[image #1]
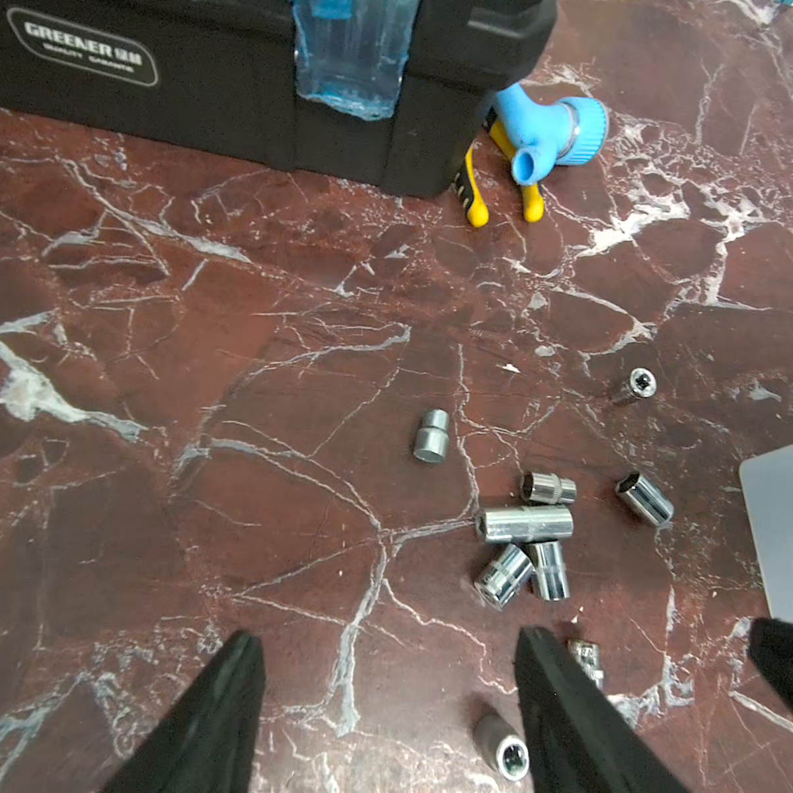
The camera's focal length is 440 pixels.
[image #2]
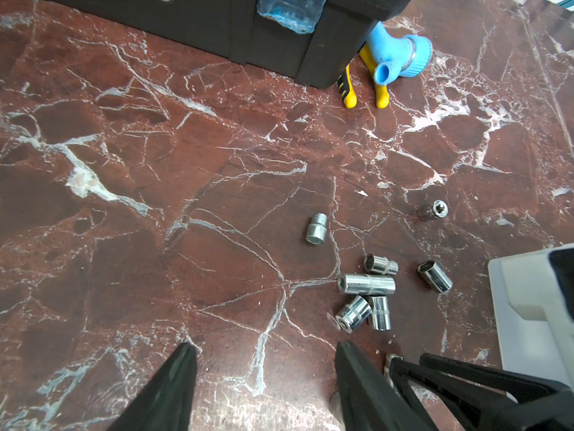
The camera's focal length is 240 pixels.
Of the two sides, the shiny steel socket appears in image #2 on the right.
